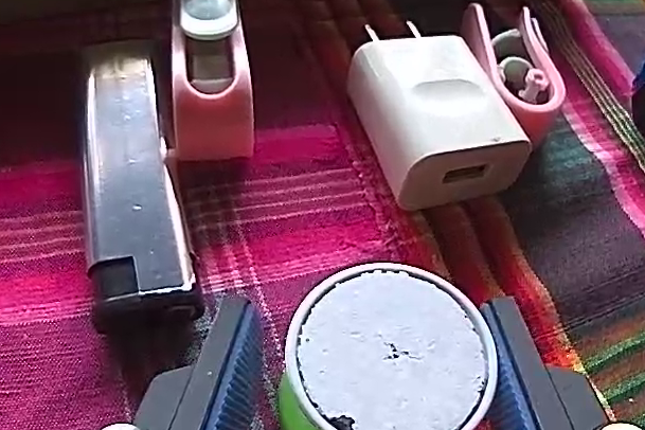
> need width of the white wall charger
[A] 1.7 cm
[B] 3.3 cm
[B] 3.3 cm
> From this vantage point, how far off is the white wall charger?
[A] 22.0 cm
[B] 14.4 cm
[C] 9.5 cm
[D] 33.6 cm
[B] 14.4 cm
